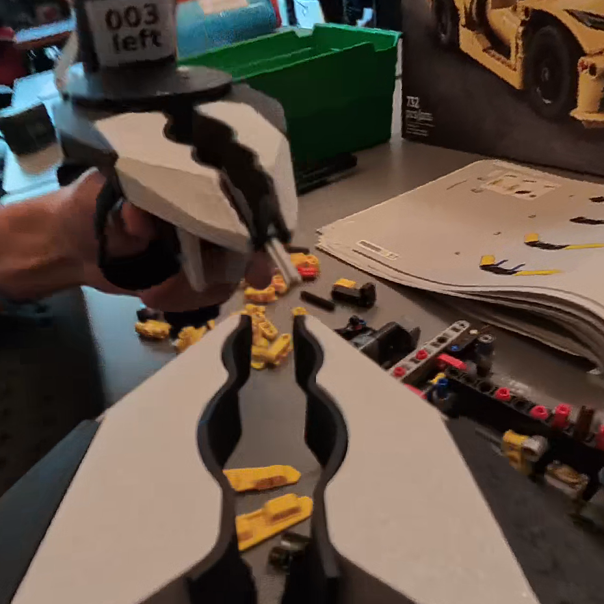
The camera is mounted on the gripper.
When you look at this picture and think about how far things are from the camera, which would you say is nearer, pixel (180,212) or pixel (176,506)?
Pixel (176,506)
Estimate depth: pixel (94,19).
Roughly 9.7 inches
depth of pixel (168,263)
Roughly 9.4 inches
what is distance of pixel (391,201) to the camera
Roughly 19.1 inches
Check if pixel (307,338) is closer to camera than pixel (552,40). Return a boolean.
True
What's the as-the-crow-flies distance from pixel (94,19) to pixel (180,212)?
Roughly 5.3 inches
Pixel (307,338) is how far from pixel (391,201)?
Roughly 15.1 inches
